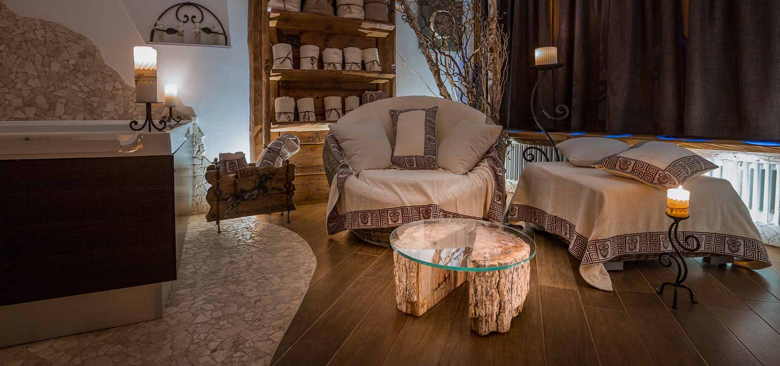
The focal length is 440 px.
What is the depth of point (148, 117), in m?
1.94
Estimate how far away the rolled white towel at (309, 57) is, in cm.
378.5
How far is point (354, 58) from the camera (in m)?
3.96
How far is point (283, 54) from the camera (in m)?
3.71
